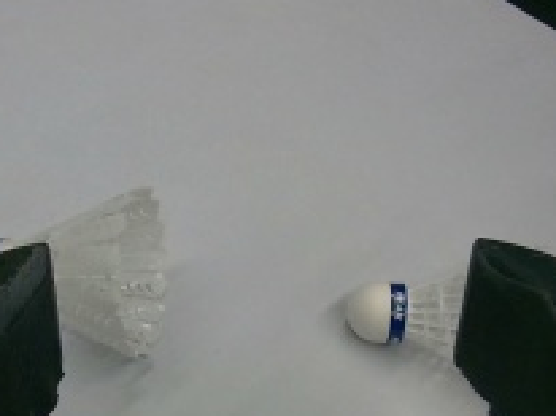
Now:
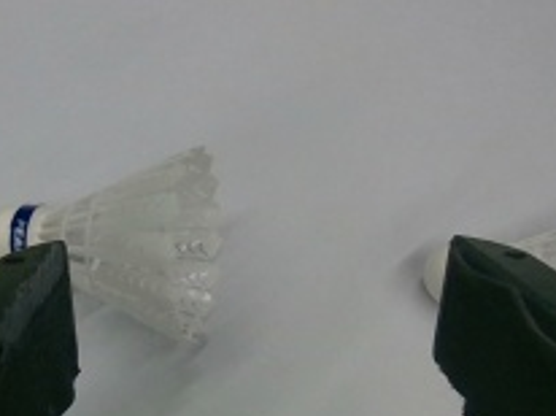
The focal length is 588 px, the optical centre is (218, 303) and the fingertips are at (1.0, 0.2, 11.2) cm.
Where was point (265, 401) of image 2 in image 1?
out of view
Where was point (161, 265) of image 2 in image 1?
[113, 294]
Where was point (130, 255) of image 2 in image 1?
[86, 283]
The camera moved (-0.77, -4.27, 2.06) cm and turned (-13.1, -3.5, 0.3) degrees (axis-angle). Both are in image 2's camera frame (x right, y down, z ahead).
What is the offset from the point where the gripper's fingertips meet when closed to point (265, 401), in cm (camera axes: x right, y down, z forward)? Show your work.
In image 1: out of view, so can't triangulate
Estimated depth ≈ 21.0 cm
Right of the camera = (x - centre x) · depth / focal length = (265 - 218) · 21.0 / 588 = 1.7 cm
Down from the camera = (y - centre y) · depth / focal length = (401 - 303) · 21.0 / 588 = 3.5 cm
From the fingertips = (right, down, depth) - fingertips = (1.7, 3.5, 21.0) - (1.0, 0.2, 11.2) = (0.7, 3.3, 9.8) cm
Between the fingers? no
